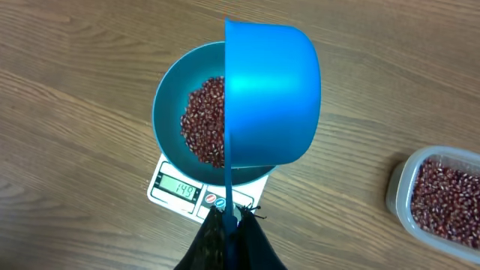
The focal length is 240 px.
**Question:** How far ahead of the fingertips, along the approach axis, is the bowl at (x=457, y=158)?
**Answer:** 18.5 cm

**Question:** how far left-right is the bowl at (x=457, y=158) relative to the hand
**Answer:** right: 26.7 cm

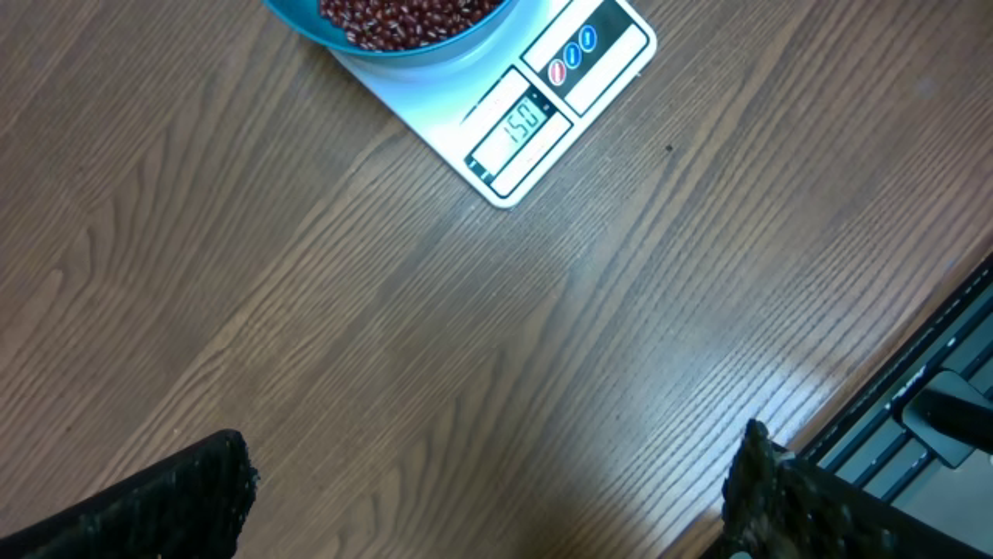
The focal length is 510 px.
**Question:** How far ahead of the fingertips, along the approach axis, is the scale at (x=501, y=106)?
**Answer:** 27.4 cm

